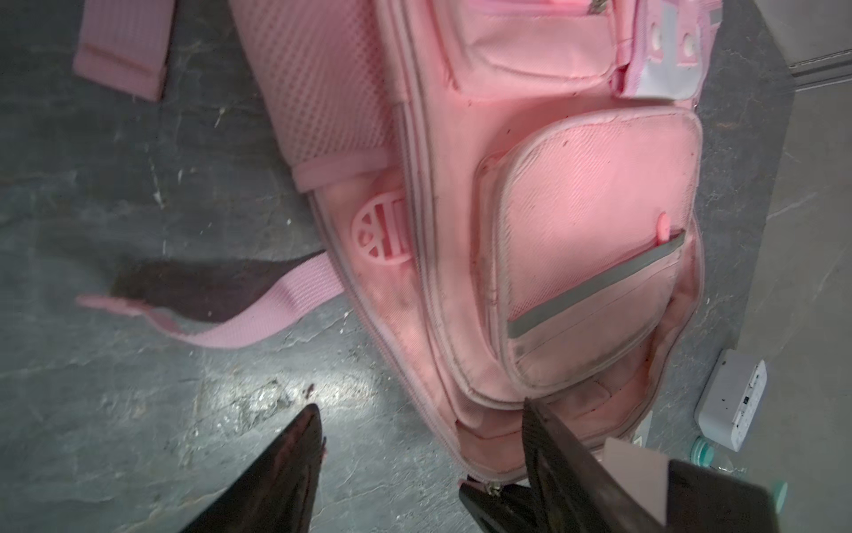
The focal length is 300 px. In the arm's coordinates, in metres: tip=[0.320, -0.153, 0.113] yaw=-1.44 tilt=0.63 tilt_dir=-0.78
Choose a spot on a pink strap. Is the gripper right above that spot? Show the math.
Pink strap: pixel (309, 285)
Spot straight below the gripper: (343, 331)
Offset right in the picture: about -0.018 m
Offset up in the picture: about 0.029 m
Picture right, in the arm's axes = (cos(yaw), sin(yaw)) = (cos(-1.44), sin(-1.44)) = (0.130, -0.991)
Picture up, in the arm's axes = (-sin(yaw), cos(yaw)) = (0.991, 0.130)
Move = offset right * picture right + offset up * picture up = -0.018 * (0.130, -0.991) + 0.029 * (0.991, 0.130) = (0.026, 0.022) m
Target = tip + move = (0.320, -0.153) + (0.026, 0.022) = (0.346, -0.131) m
Distance to move = sqrt(0.026^2 + 0.022^2) = 0.034 m
Lined up (within 0.02 m)? 0.034 >= 0.02, so no
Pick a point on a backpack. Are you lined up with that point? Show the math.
Backpack: pixel (489, 132)
Spot straight below the gripper: (343, 331)
Offset right in the picture: about 0.056 m
Offset up in the picture: about 0.101 m
Picture right, in the arm's axes = (cos(yaw), sin(yaw)) = (cos(-1.44), sin(-1.44)) = (0.130, -0.991)
Picture up, in the arm's axes = (-sin(yaw), cos(yaw)) = (0.991, 0.130)
Move = offset right * picture right + offset up * picture up = 0.056 * (0.130, -0.991) + 0.101 * (0.991, 0.130) = (0.107, -0.042) m
Target = tip + move = (0.320, -0.153) + (0.107, -0.042) = (0.427, -0.195) m
Distance to move = sqrt(0.107^2 + (-0.042)^2) = 0.115 m
Lined up (within 0.02 m)? 0.115 >= 0.02, so no
